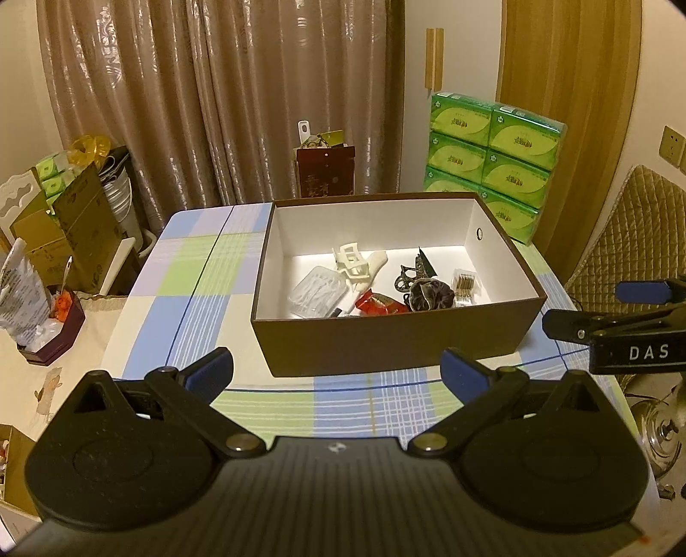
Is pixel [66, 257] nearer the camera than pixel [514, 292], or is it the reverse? Pixel [514, 292].
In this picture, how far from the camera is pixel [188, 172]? Somewhere near 136.2cm.
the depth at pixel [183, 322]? Looks like 45.1cm.
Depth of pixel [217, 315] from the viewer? About 46.2cm.
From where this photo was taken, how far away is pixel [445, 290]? 42.3cm or so.
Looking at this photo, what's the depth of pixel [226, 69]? Its depth is about 110.3cm.
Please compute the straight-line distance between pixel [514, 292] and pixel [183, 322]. 48.5cm or so.
